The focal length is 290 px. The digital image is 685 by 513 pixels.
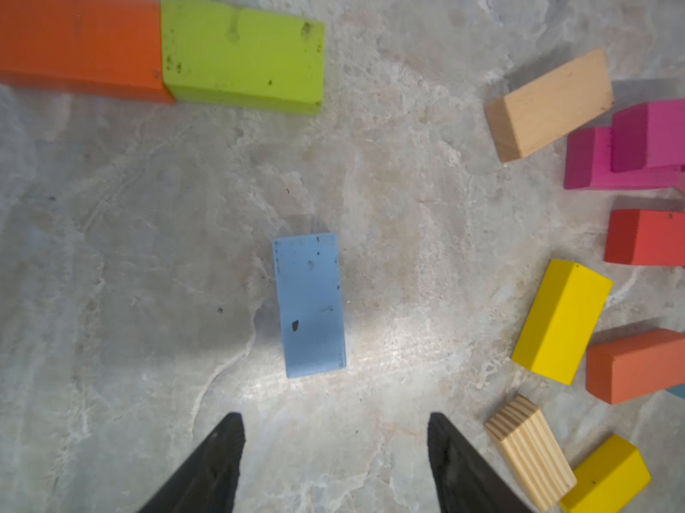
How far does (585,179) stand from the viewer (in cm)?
15.6

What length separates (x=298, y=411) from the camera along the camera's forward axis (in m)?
0.147

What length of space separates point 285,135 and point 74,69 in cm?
7.7

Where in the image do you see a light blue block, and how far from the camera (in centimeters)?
(309,306), 12.7 centimeters

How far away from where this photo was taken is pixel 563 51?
158mm

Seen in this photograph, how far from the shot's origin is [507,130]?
0.473 ft

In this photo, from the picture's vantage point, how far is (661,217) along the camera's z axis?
0.165 metres

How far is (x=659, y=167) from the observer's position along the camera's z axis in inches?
5.68

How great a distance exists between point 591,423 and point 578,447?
0.017 meters

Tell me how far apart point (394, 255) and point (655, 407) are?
222 millimetres

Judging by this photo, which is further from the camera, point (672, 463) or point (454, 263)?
point (672, 463)

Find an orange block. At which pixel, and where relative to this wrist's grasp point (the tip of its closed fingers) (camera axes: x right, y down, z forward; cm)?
(65, 43), offset (-9.6, -12.3, 0.6)

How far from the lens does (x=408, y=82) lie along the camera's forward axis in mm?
142

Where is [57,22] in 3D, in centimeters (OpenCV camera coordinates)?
(-10.0, -7.7, 10.0)

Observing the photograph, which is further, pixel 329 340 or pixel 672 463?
pixel 672 463

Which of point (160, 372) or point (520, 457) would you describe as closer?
point (160, 372)

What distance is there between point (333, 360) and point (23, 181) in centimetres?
14.6

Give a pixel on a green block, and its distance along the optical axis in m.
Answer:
[243, 58], 0.112 m

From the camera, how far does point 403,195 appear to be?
0.148 meters

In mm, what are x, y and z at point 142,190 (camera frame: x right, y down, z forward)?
(-87, -27, 123)
